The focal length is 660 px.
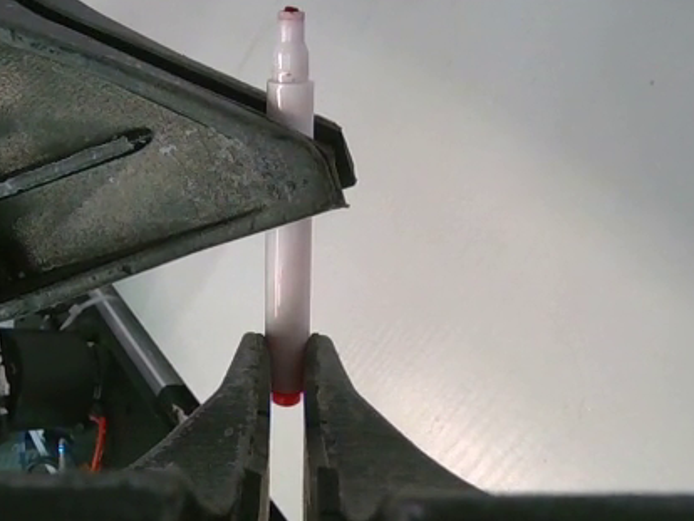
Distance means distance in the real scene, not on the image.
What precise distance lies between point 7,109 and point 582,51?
0.725 feet

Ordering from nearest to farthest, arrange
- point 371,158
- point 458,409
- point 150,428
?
point 458,409, point 371,158, point 150,428

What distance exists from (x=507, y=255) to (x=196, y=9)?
0.26 metres

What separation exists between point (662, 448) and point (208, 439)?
19.9cm

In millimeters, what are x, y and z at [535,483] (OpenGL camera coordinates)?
(72, -86, -255)

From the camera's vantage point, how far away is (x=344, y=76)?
33.3 centimetres

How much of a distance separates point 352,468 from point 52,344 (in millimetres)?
354

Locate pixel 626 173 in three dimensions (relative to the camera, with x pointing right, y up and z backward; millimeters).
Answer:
(103, 32, -250)

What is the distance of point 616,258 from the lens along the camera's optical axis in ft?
0.82

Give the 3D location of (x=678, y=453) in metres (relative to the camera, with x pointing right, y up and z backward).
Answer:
(0.113, -0.066, -0.230)

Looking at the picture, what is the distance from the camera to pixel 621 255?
0.814 feet

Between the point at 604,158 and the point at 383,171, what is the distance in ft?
0.32

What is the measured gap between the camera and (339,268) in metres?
0.32

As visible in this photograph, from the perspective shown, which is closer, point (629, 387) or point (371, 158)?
point (629, 387)

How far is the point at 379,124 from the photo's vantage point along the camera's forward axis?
317mm

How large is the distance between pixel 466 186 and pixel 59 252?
0.20 metres

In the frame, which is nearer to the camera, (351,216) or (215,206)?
(215,206)

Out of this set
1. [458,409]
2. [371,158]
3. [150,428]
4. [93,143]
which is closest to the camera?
[93,143]

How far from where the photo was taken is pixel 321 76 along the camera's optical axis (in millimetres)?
342

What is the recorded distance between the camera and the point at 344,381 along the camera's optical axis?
113mm

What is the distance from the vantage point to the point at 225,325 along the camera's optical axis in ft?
1.19

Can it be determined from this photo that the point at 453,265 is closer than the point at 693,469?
No

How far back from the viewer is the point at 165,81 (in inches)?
4.48
